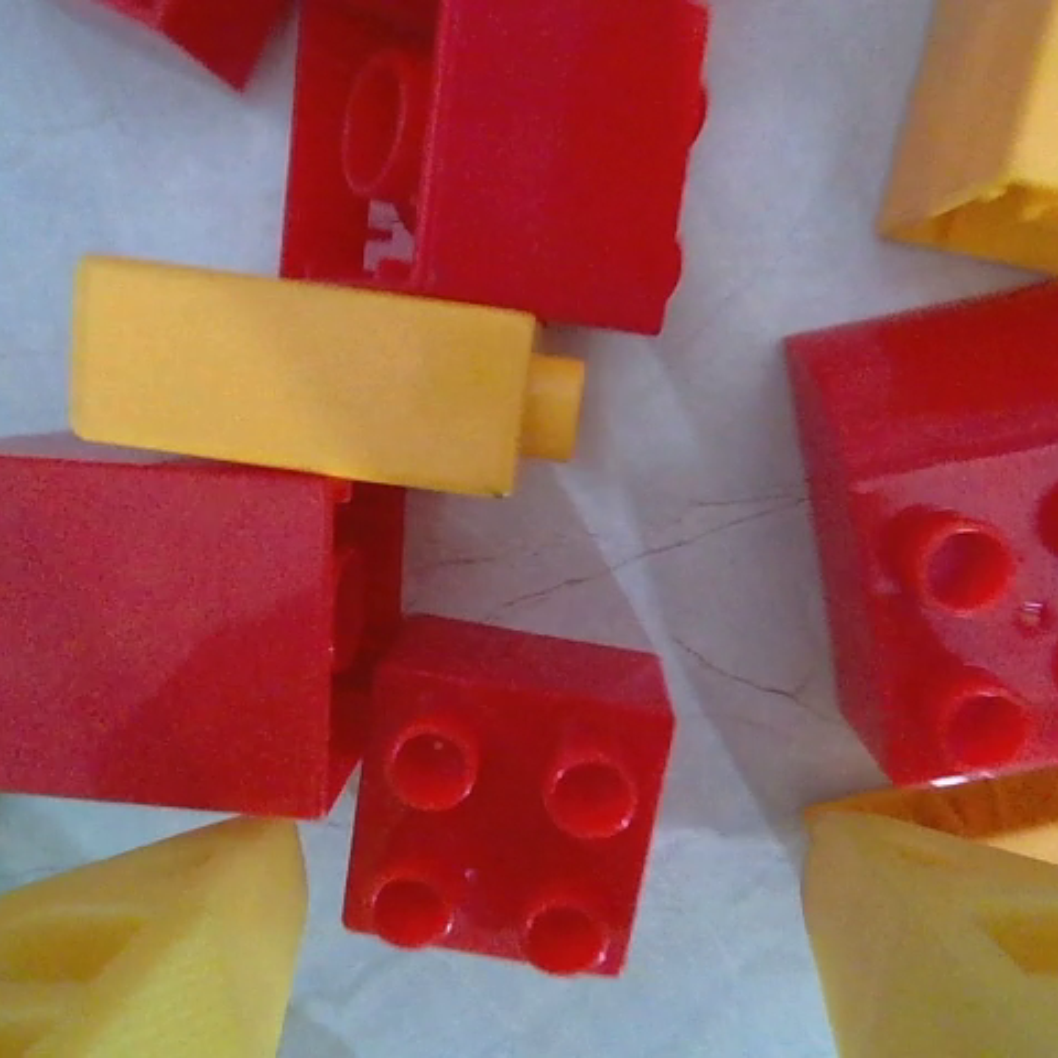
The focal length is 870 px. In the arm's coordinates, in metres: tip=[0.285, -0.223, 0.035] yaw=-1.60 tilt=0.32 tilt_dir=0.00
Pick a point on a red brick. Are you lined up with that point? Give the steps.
Red brick: pixel (508, 796)
Spot straight below the gripper: (552, 859)
Offset right in the picture ≈ -0.004 m
Offset up in the picture ≈ 0.009 m
Picture right, in the arm's axes = (cos(yaw), sin(yaw)) = (cos(-1.60), sin(-1.60)) = (-0.029, -1.000)
Picture up, in the arm's axes = (-sin(yaw), cos(yaw)) = (1.000, -0.029)
Move = offset right × picture right + offset up × picture up = -0.004 × (-0.029, -1.000) + 0.009 × (1.000, -0.029) = (0.009, 0.004) m
Goal = tip + move = (0.285, -0.223) + (0.009, 0.004) = (0.294, -0.219) m
Distance to move = √(0.009² + 0.004²) = 0.010 m
Lined up (within 0.02 m)? 0.010 < 0.02, so yes
